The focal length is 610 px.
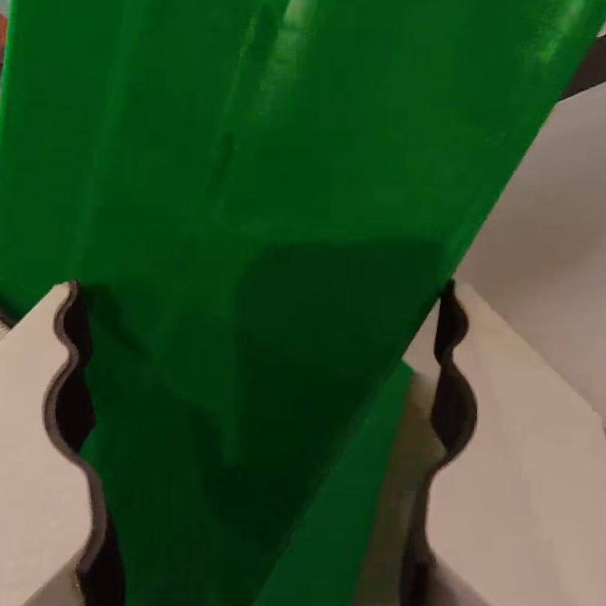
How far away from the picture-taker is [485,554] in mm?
71

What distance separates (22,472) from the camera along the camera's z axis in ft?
0.253

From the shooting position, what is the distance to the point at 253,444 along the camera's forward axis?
0.148 metres

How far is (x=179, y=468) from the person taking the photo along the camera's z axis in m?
0.155

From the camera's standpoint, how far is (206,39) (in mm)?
117

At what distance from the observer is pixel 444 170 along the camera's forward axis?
11.6 cm

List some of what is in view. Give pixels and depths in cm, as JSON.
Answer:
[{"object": "lifted bin", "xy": [284, 45], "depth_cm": 11.3}]

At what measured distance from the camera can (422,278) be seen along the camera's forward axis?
4.90 inches
